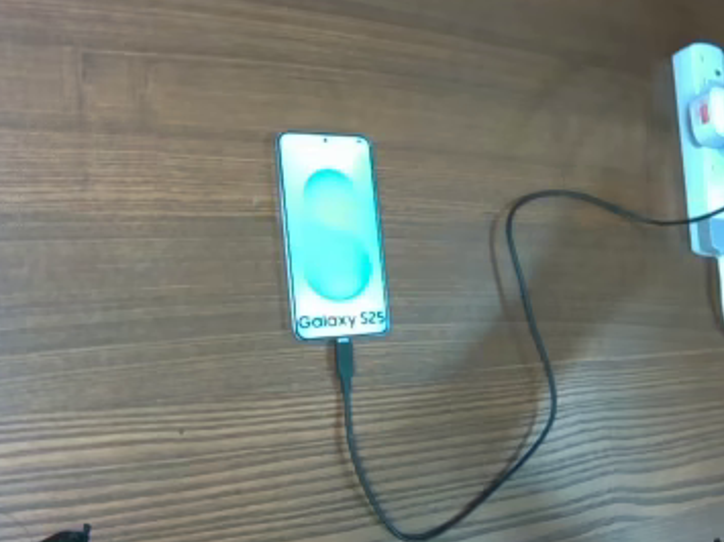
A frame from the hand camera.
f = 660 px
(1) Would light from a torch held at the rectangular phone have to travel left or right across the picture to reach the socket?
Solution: Right
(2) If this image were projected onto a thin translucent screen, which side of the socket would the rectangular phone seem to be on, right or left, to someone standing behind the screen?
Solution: Right
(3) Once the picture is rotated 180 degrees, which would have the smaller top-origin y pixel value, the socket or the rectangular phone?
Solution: The rectangular phone
